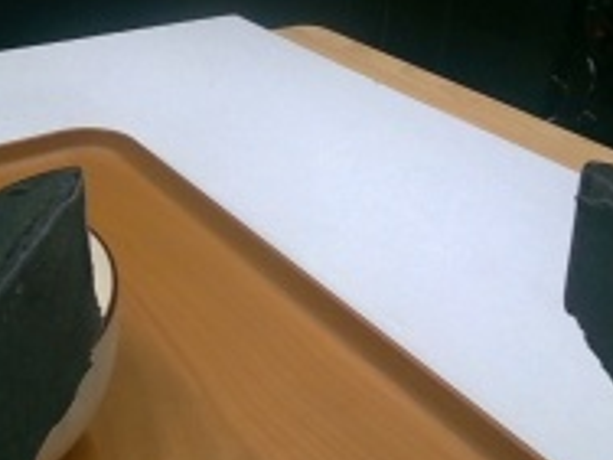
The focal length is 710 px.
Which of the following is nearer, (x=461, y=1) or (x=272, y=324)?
(x=272, y=324)

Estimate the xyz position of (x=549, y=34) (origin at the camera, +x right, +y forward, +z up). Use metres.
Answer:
(0.537, 1.566, 0.436)

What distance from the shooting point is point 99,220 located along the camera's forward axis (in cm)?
36.1

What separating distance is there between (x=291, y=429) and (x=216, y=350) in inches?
1.90

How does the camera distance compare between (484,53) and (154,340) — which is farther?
(484,53)

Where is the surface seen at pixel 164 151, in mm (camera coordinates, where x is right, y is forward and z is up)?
(-88, 433, 49)

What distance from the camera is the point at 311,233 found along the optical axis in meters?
0.37

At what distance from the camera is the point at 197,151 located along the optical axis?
43.8cm

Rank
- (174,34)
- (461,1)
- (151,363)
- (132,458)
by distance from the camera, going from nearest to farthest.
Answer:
(132,458)
(151,363)
(174,34)
(461,1)

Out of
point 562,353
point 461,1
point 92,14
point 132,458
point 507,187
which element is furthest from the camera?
point 461,1

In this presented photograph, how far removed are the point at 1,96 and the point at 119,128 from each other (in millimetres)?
102

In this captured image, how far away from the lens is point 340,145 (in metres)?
0.47

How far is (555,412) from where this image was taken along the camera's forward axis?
0.28 metres

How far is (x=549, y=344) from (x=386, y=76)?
36.1 centimetres

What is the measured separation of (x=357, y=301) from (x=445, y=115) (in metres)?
0.24

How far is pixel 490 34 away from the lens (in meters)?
1.62

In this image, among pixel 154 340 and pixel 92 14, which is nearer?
pixel 154 340

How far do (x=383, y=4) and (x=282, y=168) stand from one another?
1.25 metres

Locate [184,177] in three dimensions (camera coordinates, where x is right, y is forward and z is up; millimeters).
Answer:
(-67, 382, 29)

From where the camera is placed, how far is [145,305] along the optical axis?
0.31 metres

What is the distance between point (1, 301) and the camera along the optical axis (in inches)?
2.64

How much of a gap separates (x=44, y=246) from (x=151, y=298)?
240 mm

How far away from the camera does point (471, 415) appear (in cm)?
26.0
